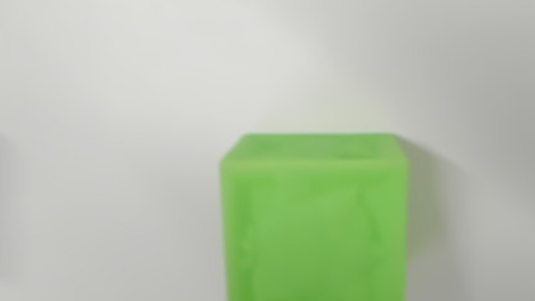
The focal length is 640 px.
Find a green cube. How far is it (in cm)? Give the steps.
Position in the image: (313, 202)
Edge pixels: (225, 235), (404, 235)
Apparent size = 404 - 225 = 179 px
Real size ~ 5.3 cm
Distance = focal length * real size / apparent size = 640 * 5.3 / 179 = 18.9 cm
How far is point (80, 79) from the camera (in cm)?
22.4
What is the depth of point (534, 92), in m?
0.226
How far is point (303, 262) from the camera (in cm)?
19.2
